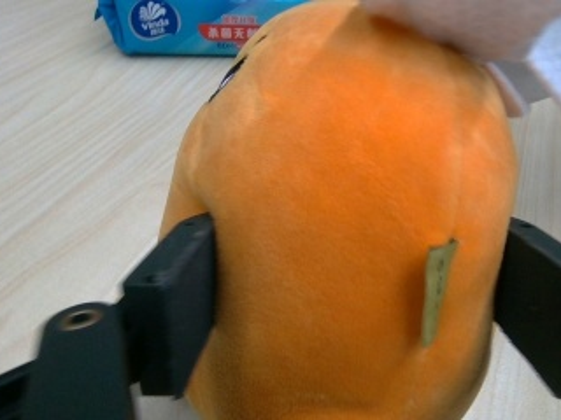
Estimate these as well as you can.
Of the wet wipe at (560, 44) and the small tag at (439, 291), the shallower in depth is the small tag.
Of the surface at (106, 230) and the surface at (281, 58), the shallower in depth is the surface at (281, 58).
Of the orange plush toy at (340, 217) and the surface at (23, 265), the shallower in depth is the orange plush toy at (340, 217).
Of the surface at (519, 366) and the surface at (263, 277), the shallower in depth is the surface at (263, 277).
